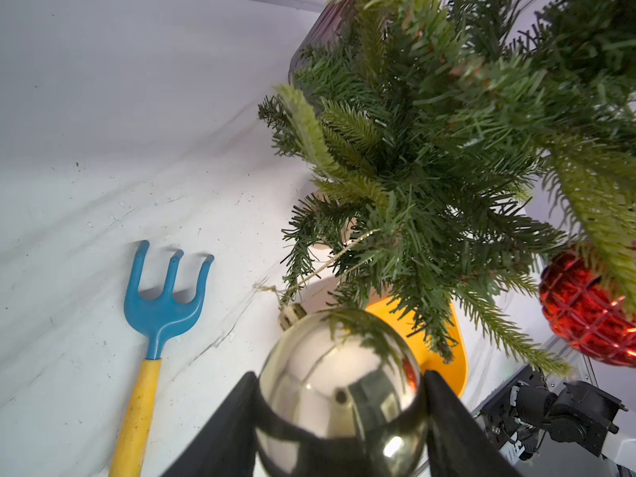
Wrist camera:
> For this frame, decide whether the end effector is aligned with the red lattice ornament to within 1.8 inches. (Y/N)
N.
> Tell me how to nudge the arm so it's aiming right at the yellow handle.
Left: 7.7 inches; down: 6.9 inches.
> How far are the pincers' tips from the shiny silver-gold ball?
1.1 inches.
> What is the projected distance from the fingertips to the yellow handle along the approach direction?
3.4 inches.
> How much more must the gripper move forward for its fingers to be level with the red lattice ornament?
1.2 inches.
